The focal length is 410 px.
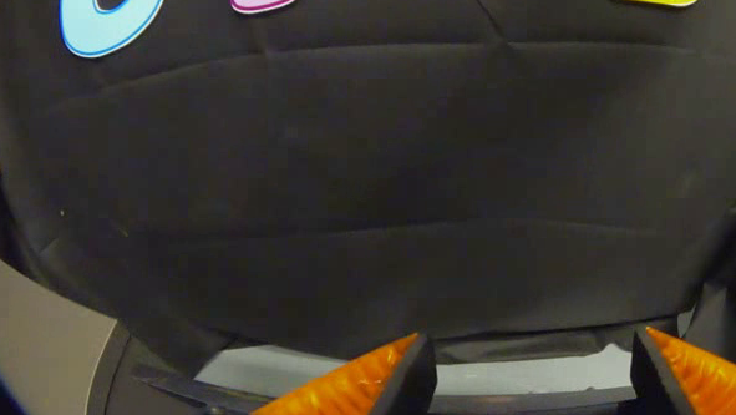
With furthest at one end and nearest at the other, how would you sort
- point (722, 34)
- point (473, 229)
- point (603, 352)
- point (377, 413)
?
point (603, 352), point (473, 229), point (722, 34), point (377, 413)

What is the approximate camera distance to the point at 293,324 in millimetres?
954

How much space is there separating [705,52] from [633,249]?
44.4 centimetres

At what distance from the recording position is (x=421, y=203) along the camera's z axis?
25.66 inches

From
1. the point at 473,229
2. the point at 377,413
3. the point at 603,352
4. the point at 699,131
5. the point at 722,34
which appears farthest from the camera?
the point at 603,352

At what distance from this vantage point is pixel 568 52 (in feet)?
1.47

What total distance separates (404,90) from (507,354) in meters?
0.84

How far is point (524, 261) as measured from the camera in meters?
0.70

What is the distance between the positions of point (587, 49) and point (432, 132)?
253mm

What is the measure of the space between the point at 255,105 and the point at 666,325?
3.581 feet

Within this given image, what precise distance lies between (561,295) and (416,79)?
1.917ft

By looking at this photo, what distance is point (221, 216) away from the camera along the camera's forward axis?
0.74m

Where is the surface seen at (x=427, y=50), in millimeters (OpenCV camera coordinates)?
(65, -231, 492)

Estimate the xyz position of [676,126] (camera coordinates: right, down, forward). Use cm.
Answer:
(45.1, -14.2, 47.0)

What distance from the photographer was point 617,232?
0.62m

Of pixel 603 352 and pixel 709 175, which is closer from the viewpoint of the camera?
pixel 709 175

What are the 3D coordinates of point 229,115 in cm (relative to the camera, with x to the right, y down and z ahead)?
(-22.8, -15.3, 60.5)

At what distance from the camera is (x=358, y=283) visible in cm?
80.8

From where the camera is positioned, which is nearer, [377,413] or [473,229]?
[377,413]

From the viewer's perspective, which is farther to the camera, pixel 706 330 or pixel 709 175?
pixel 706 330

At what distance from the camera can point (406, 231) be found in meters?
0.69

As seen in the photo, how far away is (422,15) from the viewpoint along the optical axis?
0.46 metres

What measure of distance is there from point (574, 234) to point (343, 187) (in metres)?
0.41
